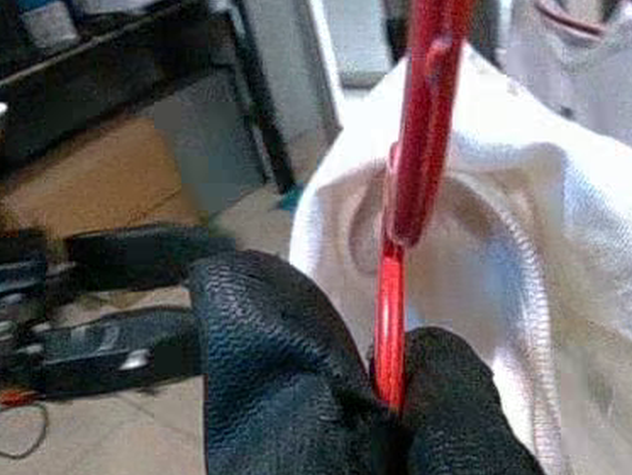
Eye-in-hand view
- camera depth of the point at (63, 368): 204 millimetres
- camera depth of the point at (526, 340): 132 millimetres
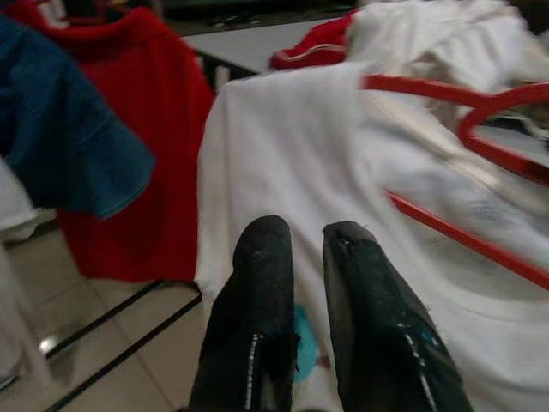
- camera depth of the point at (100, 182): 528 millimetres
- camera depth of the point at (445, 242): 155 millimetres
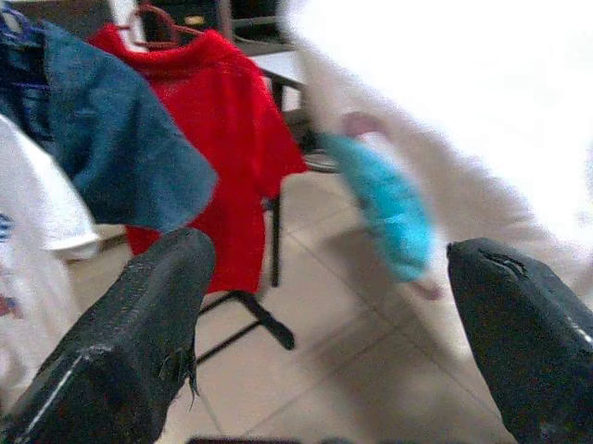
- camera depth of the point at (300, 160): 680 millimetres
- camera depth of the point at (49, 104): 478 millimetres
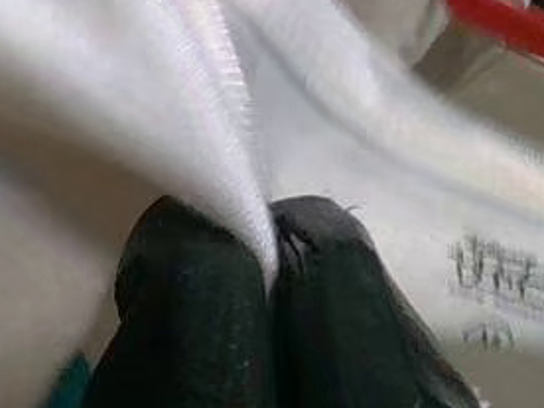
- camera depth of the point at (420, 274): 136 millimetres
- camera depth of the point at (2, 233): 95 millimetres
